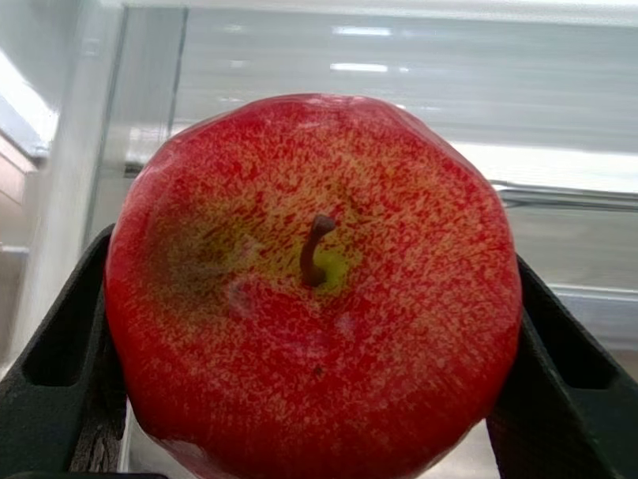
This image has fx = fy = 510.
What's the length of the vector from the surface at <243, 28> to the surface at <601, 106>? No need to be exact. About 8in, straight-line.
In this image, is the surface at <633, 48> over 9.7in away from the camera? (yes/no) Yes.
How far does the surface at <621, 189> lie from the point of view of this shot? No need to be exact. It's 14in away.
